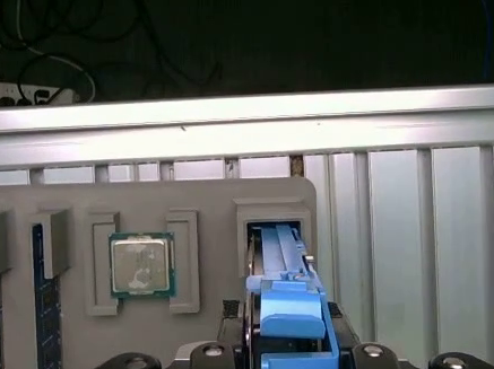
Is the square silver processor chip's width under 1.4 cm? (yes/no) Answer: No.
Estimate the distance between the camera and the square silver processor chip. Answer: 25.4 cm.
